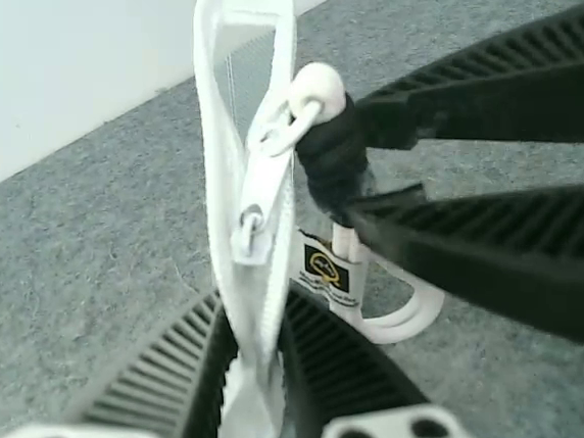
Point 42,338 has a depth from the camera of 30.5 centimeters.
Point 55,381 and point 251,278 are 24.1 centimeters apart.
Comparing point 264,237 and point 533,147, the more distant object is point 533,147.
From the camera's viewpoint, the closer of point 55,381 and point 251,278 is point 251,278.
From where the picture was taken, point 330,351 is about 9.8 centimeters away.
The camera sees point 520,334 at a depth of 25.1 centimeters.
